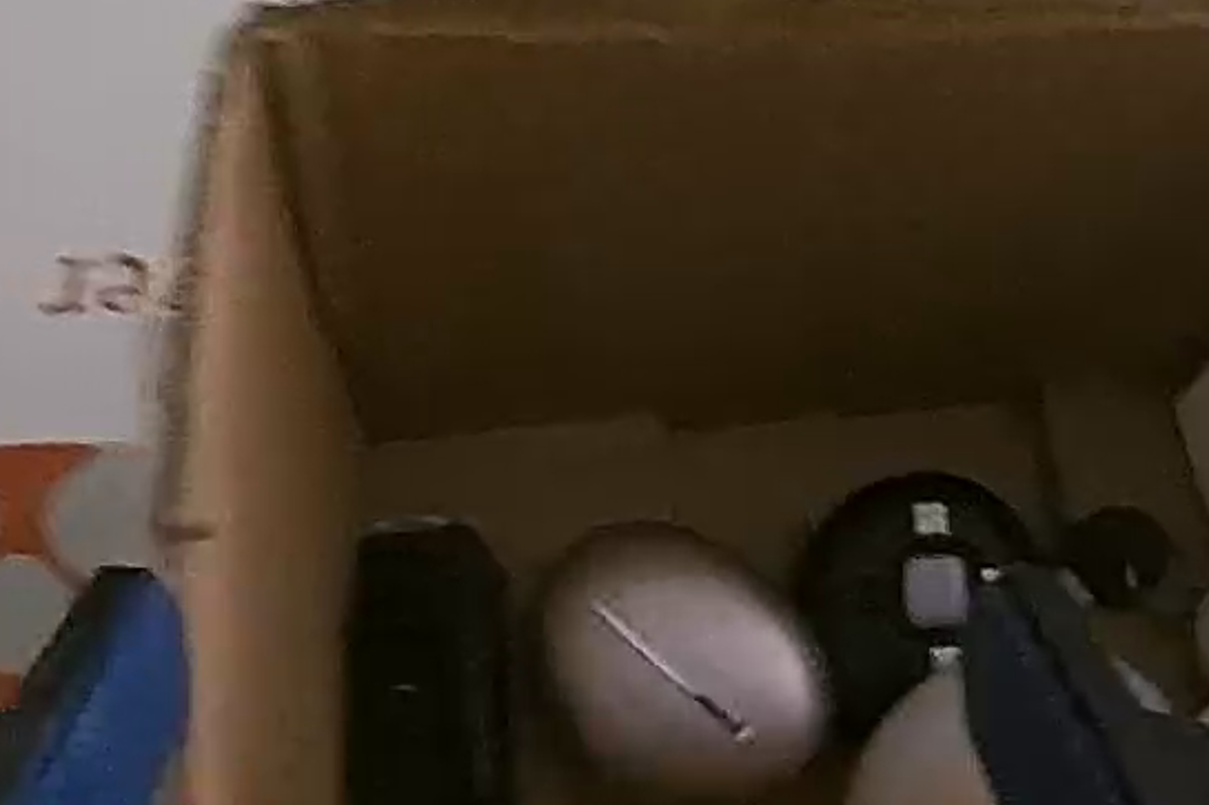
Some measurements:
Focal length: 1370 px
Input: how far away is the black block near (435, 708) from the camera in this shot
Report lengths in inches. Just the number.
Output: 9.9
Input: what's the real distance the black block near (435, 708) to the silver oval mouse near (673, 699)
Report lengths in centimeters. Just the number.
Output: 4.6
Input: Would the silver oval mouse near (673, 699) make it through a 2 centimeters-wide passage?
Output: No.
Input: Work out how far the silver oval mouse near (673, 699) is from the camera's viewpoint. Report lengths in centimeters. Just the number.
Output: 24.7
